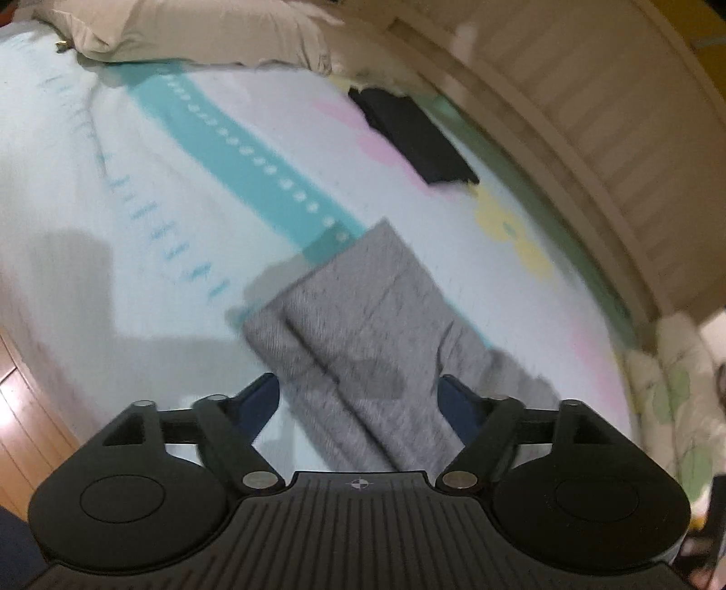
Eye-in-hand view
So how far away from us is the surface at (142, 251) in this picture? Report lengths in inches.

6.1

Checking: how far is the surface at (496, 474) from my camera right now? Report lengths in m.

0.064

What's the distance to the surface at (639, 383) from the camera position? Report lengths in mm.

692

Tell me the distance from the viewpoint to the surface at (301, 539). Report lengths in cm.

4.8

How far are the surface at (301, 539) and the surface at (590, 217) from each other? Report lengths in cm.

131.8

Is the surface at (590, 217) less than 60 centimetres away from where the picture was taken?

no

